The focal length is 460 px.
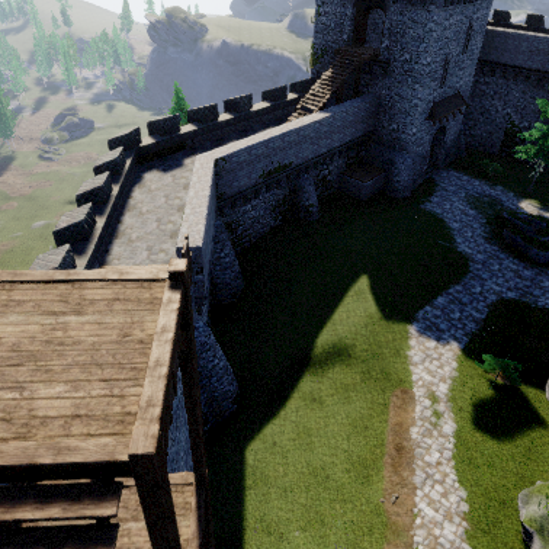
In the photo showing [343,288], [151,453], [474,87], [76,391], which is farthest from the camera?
[474,87]

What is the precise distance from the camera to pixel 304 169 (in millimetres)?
31417

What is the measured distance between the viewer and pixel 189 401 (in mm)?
8847

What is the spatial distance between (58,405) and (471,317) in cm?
2310

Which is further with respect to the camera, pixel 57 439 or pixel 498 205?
pixel 498 205

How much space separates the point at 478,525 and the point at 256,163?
19845 millimetres

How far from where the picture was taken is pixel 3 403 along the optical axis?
17.7 feet

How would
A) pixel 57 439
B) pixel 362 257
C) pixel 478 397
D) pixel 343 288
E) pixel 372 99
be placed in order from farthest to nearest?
1. pixel 372 99
2. pixel 362 257
3. pixel 343 288
4. pixel 478 397
5. pixel 57 439

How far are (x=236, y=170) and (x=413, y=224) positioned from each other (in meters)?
13.5

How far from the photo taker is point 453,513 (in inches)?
654

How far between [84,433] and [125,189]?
18.9m

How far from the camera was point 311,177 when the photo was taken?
31606mm

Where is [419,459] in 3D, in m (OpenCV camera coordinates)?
(5.58, 7.06, 18.37)

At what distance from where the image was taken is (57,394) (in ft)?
18.1

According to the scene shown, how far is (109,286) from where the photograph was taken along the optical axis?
23.2ft

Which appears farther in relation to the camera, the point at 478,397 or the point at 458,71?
the point at 458,71

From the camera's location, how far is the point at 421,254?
2904 centimetres

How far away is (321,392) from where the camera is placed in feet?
73.8

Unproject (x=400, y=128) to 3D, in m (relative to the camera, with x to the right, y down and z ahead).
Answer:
(9.41, -11.02, 34.06)

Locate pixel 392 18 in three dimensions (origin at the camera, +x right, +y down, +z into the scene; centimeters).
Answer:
(810, -1760, 3066)

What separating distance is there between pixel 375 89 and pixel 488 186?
12303mm

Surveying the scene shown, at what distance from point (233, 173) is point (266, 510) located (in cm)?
1639

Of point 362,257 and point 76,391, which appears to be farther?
point 362,257
